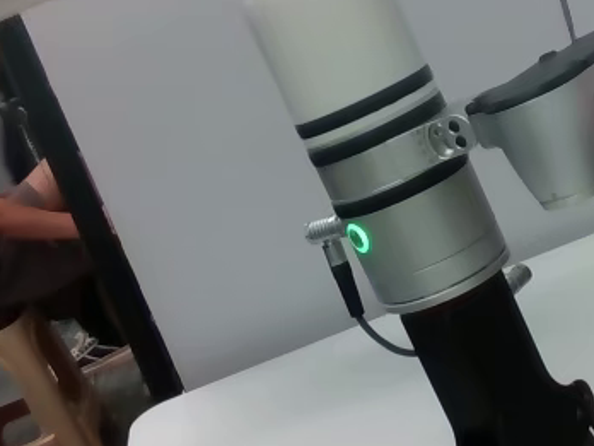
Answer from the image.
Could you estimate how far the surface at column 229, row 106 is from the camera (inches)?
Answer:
31.6 in.
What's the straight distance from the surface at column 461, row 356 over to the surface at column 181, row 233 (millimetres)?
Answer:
471 mm.
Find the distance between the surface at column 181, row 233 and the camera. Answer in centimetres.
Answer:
83.6 cm.
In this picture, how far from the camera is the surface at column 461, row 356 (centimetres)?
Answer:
39.3 cm.
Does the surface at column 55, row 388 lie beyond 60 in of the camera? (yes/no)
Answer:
Yes.
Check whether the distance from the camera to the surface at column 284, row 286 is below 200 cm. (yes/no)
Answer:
Yes.
